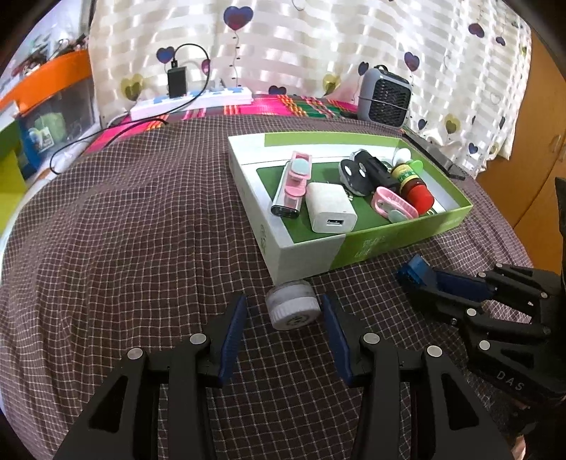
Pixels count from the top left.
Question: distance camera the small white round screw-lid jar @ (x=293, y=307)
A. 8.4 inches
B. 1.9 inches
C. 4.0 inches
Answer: C

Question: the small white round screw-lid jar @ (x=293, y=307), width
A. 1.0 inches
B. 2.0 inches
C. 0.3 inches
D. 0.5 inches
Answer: A

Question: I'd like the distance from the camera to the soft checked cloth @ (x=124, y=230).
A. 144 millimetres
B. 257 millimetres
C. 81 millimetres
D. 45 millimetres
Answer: A

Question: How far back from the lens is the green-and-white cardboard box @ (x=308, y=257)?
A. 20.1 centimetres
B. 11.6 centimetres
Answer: B

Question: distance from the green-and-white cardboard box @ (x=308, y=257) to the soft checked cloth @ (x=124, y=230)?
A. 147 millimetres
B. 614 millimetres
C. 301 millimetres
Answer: A

